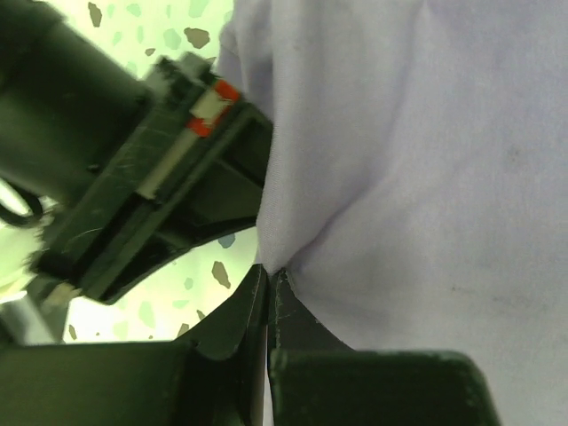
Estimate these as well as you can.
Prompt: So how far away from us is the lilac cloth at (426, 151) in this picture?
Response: 6.0 inches

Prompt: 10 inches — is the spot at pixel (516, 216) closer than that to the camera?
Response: yep

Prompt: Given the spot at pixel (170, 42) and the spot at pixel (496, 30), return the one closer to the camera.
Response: the spot at pixel (496, 30)

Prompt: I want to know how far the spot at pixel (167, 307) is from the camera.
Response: 9.8 inches

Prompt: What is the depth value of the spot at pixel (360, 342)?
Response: 6.7 inches

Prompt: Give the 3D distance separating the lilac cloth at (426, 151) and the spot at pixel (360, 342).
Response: 3.8 inches

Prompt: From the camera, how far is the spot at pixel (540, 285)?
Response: 5.7 inches

